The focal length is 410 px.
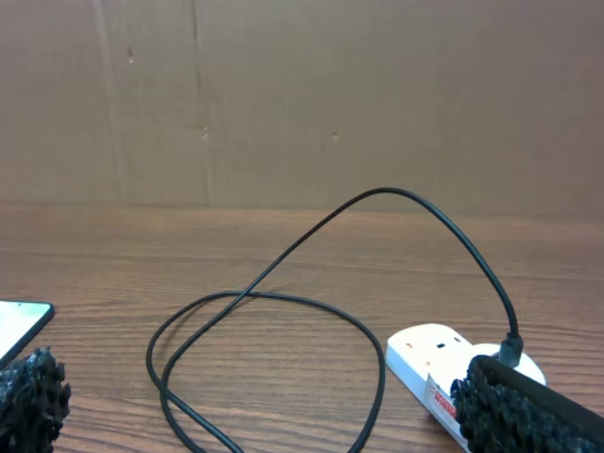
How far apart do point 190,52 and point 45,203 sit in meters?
0.360

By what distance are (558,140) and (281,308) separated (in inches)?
17.89

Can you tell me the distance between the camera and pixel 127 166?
0.626 metres

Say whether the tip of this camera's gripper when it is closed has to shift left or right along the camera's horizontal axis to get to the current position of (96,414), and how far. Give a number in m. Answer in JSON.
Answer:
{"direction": "left", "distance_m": 0.146}

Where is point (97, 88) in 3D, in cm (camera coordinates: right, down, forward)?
(-30.5, -20.5, 58.0)

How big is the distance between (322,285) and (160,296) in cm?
17.8

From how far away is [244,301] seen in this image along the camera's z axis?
42.4 cm

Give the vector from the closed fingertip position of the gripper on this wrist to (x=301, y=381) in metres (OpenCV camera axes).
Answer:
(0.007, 0.091, 0.236)

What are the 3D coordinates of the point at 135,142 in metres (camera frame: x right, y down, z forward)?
(-0.259, -0.129, 0.610)

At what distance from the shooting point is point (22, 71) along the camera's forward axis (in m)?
0.573

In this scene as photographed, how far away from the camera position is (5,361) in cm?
32.9

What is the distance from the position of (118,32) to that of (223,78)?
0.521 ft

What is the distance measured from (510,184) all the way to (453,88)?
6.49 inches

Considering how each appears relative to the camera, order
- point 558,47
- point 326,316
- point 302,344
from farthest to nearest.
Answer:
point 558,47 > point 326,316 > point 302,344

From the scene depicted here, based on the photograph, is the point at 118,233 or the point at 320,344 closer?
the point at 320,344

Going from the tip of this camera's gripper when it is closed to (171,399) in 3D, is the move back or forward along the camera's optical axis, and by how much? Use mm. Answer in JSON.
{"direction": "forward", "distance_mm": 211}

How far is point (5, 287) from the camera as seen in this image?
0.432 metres

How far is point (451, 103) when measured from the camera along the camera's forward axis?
570mm

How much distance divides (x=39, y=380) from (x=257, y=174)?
55.6 centimetres

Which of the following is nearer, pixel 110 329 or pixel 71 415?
pixel 71 415

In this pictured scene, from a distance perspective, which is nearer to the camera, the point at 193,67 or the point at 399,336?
the point at 399,336

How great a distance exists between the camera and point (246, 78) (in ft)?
1.859

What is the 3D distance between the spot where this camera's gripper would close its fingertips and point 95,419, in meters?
0.265

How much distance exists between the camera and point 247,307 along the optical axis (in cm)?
41.5

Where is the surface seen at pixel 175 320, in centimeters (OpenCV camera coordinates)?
(-12.5, 9.3, 39.4)

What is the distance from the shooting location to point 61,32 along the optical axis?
54.9 cm

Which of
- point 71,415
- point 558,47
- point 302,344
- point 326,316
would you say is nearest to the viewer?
point 71,415
